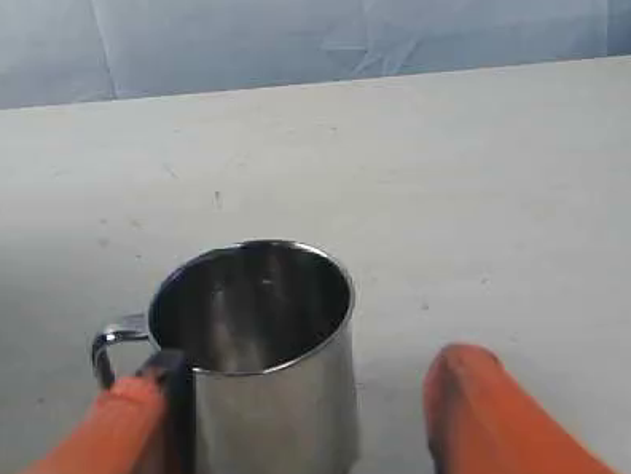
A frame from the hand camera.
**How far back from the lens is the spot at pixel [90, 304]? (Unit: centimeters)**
45.9 cm

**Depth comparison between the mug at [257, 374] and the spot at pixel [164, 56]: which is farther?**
the spot at pixel [164, 56]

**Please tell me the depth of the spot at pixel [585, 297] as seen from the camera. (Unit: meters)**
0.419 m

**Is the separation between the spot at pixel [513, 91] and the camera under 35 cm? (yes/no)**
no

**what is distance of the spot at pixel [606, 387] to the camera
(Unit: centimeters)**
36.9 cm

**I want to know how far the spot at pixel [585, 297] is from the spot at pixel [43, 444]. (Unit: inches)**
11.1 in

